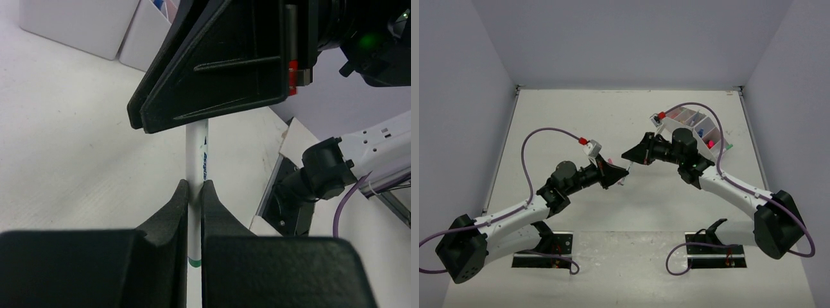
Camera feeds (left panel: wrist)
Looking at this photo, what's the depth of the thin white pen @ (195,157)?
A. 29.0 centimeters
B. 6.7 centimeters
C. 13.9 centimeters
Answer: C
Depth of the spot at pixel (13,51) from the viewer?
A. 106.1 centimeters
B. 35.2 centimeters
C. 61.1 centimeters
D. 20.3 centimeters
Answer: B
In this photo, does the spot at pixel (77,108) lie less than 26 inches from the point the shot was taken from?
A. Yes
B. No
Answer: A
